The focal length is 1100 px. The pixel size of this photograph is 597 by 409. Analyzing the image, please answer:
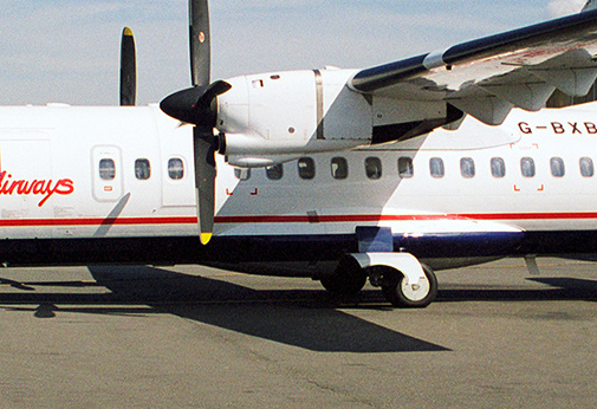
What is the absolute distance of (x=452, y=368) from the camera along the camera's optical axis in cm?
1114

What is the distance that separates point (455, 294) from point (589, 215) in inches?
126

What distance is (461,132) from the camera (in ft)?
58.0

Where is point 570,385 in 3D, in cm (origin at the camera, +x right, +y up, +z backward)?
(251, -168, -998)

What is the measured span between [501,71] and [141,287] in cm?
950

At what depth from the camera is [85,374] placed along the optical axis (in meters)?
11.0

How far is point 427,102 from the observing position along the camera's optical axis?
1583 centimetres

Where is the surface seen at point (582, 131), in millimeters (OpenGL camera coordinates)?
(4765, 1221, -18139)

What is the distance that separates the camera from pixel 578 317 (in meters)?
15.9

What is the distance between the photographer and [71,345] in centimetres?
1313

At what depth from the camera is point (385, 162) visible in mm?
17455

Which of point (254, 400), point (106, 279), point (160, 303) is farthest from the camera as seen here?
point (106, 279)

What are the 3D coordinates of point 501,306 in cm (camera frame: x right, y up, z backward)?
(329, -166, -1760)

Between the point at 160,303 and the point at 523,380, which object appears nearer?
the point at 523,380

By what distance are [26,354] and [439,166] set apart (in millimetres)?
7627

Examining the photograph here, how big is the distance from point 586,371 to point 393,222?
6.90 m

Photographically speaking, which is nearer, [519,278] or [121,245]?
[121,245]

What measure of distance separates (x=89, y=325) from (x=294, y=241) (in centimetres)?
362

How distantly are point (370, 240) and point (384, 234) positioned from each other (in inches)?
9.7

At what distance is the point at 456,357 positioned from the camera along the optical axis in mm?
11908

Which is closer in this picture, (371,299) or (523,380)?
(523,380)

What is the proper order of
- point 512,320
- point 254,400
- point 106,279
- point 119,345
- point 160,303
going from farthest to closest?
point 106,279, point 160,303, point 512,320, point 119,345, point 254,400

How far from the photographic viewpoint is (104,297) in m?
19.3
